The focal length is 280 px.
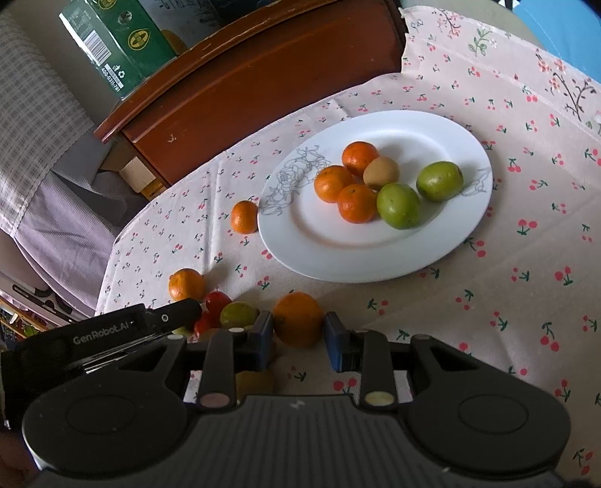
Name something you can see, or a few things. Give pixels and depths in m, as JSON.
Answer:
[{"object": "white plate", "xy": [319, 244], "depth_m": 0.205}, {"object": "orange", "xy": [298, 319], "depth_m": 0.135}]

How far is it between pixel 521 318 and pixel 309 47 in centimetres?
36.9

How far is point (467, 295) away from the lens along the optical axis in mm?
139

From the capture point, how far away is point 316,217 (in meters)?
0.226

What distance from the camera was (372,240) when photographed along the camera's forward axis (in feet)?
0.618

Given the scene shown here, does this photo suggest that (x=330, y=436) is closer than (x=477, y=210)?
Yes

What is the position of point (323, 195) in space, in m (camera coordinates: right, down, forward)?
(0.021, -0.045, 0.218)

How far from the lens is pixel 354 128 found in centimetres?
27.0

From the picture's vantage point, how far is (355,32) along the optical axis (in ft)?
0.921

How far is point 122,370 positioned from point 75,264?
65.8 cm

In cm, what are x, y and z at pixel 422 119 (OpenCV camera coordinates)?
(12.2, -12.8, 22.9)

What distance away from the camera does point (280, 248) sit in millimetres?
211

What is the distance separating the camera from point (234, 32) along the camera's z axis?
0.254 meters

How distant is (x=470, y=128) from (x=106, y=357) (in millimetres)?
335

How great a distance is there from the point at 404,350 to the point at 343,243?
0.120 meters

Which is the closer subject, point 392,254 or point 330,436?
point 330,436

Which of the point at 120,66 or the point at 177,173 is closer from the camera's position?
the point at 120,66

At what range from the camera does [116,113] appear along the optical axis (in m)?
0.298
